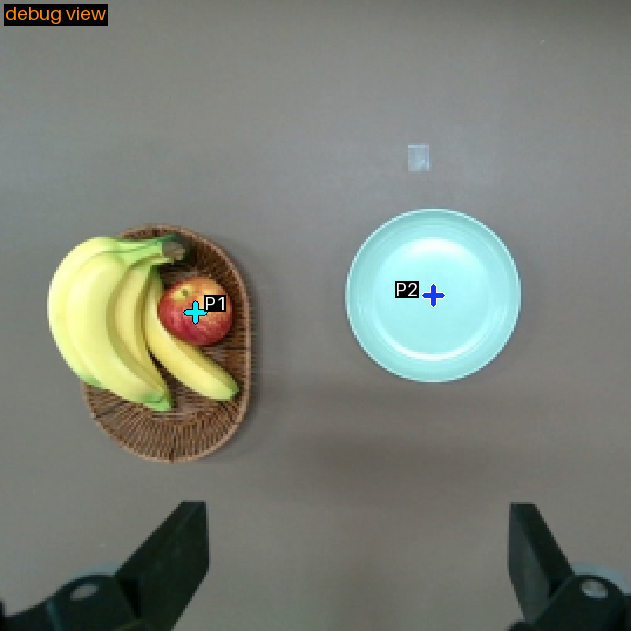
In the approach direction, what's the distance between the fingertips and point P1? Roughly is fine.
15 inches
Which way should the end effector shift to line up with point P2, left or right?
Right
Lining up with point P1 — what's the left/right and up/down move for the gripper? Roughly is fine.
Left: 8 inches; up: 1 inch
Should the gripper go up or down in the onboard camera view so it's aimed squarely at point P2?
Up
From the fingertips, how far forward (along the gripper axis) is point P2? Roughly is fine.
17 inches
